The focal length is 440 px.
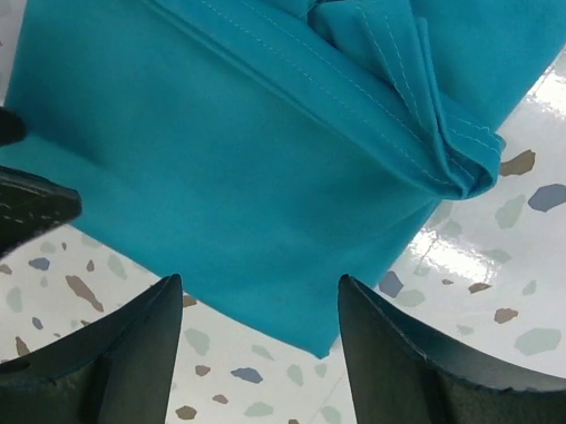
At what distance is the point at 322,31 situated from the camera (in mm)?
171

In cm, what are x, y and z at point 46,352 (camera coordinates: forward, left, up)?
(7.9, 4.5, -2.7)

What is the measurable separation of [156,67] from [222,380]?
0.621 ft

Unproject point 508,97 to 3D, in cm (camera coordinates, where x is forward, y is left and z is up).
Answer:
(18.2, -9.1, 4.6)

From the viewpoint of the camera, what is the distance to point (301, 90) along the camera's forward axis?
0.17 m

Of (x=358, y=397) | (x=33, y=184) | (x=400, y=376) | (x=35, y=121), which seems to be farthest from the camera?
(x=35, y=121)

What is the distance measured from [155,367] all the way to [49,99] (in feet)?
0.52

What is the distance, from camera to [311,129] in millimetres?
184

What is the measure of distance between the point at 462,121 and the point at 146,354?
0.14 metres

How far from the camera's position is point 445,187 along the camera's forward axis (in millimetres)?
164

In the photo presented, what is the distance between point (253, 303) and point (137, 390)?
136mm

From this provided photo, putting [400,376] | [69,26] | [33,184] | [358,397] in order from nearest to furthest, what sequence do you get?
[400,376] < [358,397] < [33,184] < [69,26]

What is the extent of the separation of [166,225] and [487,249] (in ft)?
0.51

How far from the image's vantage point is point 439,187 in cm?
16.4

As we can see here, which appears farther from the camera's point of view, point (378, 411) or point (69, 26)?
point (69, 26)

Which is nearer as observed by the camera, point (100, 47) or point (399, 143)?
point (399, 143)

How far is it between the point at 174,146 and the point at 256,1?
7.1 cm

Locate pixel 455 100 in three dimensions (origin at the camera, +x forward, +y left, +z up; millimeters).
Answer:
(181, -69, 45)

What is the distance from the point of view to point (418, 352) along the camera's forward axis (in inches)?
3.23

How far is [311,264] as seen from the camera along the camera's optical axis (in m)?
0.21

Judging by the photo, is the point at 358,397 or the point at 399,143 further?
the point at 399,143

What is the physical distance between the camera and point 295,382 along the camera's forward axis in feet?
0.86

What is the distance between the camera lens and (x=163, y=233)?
0.718 feet
